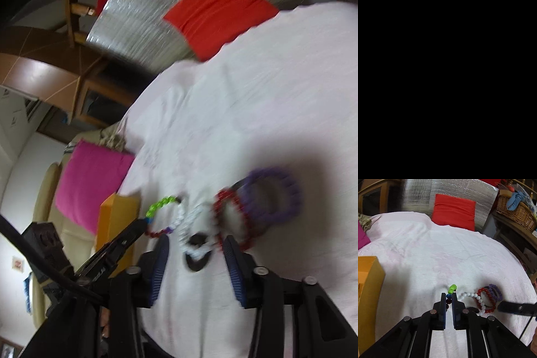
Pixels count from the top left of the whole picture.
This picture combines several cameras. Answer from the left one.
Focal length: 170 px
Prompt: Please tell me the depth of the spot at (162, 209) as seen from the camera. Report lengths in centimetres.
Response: It's about 30.1 cm away.

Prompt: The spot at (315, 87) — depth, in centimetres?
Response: 12.5 cm or so.

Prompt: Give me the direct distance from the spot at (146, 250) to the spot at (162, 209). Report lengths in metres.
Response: Just about 0.087 m.

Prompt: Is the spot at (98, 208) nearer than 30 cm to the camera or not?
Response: no

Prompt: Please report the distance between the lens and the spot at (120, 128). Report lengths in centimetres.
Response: The spot at (120, 128) sits about 77.2 cm away.

